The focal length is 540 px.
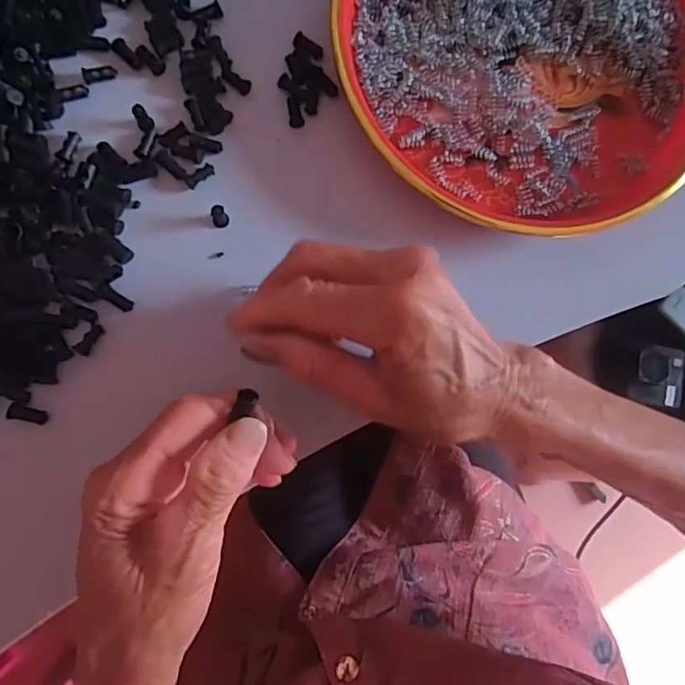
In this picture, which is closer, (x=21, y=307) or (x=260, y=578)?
(x=21, y=307)

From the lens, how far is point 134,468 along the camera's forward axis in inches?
8.47

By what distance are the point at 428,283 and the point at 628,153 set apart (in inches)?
7.32

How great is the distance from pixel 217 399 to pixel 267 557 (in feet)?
0.784

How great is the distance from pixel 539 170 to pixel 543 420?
151 millimetres

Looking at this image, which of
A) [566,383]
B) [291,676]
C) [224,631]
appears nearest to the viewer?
[566,383]

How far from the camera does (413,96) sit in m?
0.298

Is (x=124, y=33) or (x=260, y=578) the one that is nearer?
(x=124, y=33)

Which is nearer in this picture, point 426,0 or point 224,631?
point 426,0

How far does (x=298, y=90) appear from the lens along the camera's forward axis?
0.981 ft

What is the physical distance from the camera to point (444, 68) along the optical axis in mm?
299

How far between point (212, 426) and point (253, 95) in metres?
0.186

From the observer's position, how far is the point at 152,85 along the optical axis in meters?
0.297

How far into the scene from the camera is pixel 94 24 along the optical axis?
29.7cm

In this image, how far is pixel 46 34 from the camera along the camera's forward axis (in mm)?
287

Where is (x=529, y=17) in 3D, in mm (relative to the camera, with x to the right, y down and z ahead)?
(108, -186, 298)

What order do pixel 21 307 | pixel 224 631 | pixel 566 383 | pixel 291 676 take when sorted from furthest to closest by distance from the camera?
pixel 224 631 → pixel 291 676 → pixel 21 307 → pixel 566 383

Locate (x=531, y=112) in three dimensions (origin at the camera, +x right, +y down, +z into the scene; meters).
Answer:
(0.109, -0.132, 0.300)

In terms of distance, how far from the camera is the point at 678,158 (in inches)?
11.63

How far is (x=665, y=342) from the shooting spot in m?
0.693

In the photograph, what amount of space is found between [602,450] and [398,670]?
7.49 inches

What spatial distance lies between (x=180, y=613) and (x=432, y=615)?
232 mm

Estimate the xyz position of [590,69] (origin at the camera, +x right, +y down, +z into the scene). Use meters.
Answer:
(0.146, -0.160, 0.305)
